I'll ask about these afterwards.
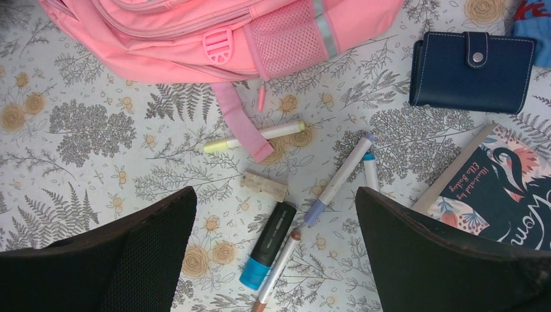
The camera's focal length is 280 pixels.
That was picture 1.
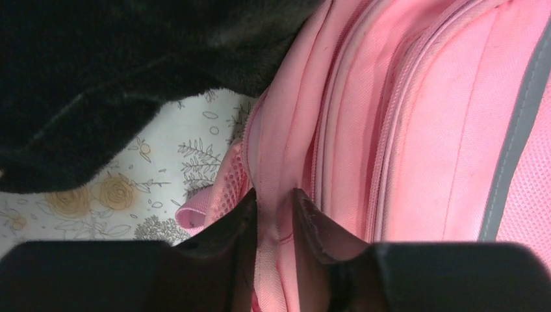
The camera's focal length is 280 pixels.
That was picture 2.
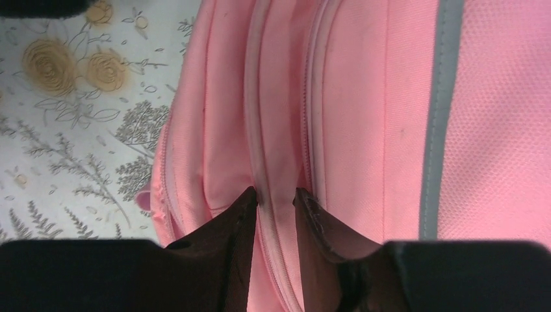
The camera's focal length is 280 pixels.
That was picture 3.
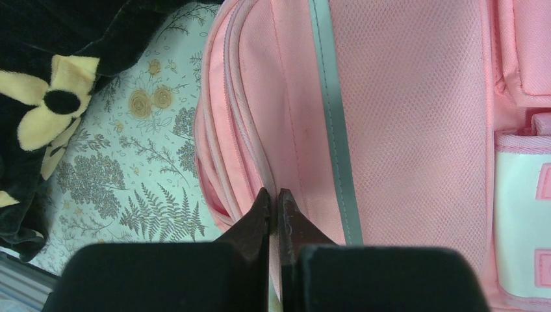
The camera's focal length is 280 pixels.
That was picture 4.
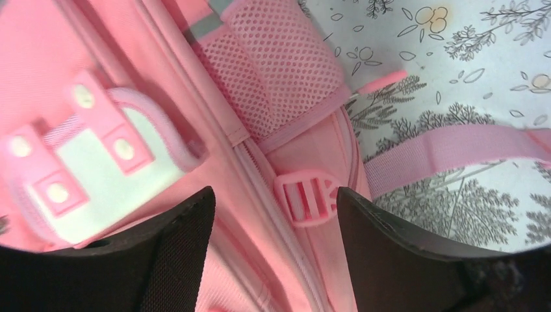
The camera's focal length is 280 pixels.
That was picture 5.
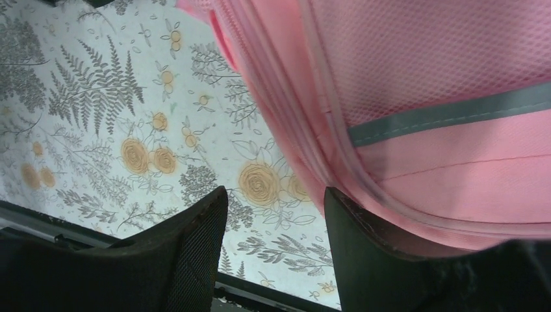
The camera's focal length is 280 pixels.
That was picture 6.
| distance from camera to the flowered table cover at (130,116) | 28.5 cm |
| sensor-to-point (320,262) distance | 24.6 cm |
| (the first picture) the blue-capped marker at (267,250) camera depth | 32.2 cm |
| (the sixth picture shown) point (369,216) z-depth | 10.1 cm |
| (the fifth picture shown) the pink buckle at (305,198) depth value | 16.7 cm |
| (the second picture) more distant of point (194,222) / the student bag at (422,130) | point (194,222) |
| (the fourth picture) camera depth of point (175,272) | 3.2 cm |
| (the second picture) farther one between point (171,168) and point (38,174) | point (171,168) |
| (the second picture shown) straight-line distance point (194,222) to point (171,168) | 4.4 cm |
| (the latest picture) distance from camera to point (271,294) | 27.8 cm |
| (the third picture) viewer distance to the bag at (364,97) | 14.4 cm |
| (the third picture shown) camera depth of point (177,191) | 14.4 cm |
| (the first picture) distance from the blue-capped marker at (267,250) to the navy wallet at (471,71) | 28.9 cm |
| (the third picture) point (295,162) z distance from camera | 14.4 cm |
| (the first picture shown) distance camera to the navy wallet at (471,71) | 28.5 cm |
